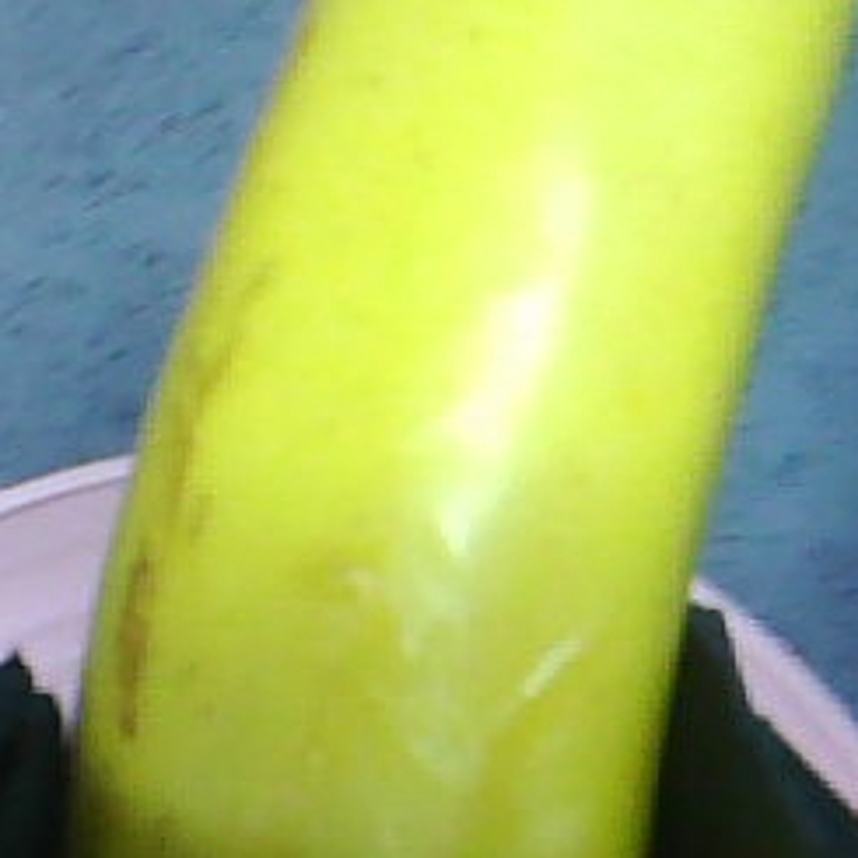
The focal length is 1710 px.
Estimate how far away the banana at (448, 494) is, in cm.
10.9
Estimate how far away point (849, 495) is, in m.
0.29
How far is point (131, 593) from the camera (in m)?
0.11
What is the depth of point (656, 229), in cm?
10.7
